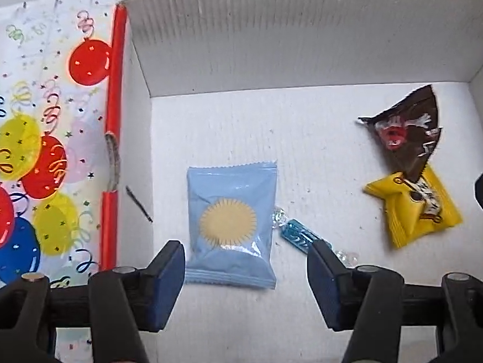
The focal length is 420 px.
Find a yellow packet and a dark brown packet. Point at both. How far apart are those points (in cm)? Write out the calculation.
Yellow packet: pixel (421, 208), depth ≈ 25.8 cm
Dark brown packet: pixel (405, 130), depth ≈ 27.5 cm
Difference in the image plane ≈ 5.3 cm
Depth difference = 27.5 - 25.8 = 1.7 cm
Straight-line distance = sqrt(difference in the image plane^2 + depth difference^2) = sqrt(5.3^2 + 1.7^2) = 5.6 cm
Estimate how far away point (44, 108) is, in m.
0.312
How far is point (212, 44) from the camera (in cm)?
26.9
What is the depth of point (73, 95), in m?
0.317
